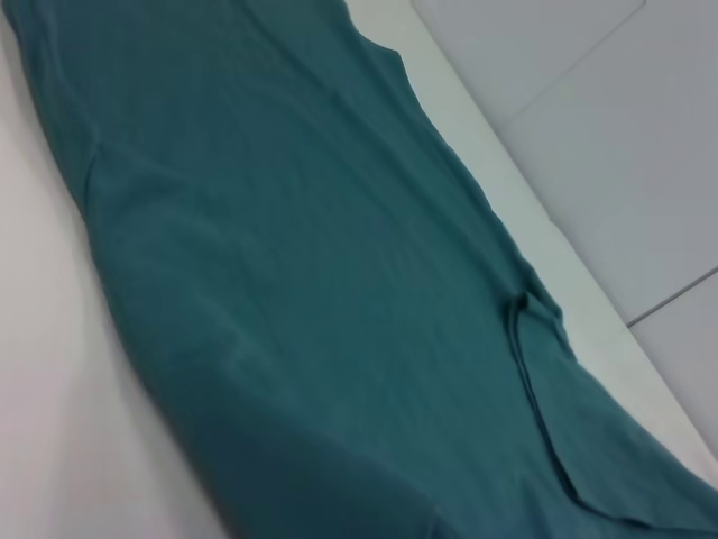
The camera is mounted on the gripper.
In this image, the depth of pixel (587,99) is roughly 1.063 m.
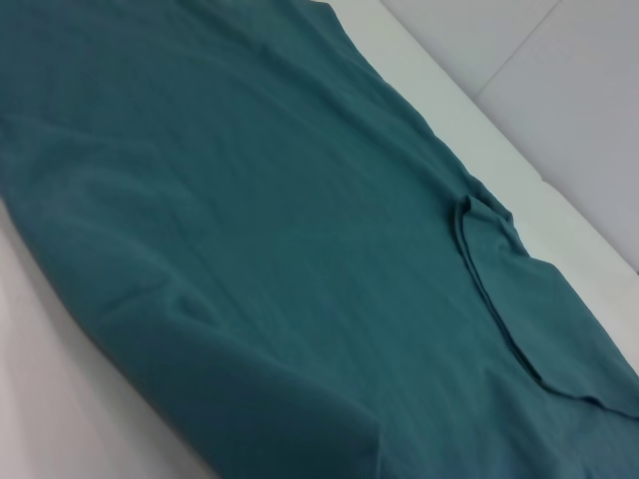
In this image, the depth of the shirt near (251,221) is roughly 0.334 m.
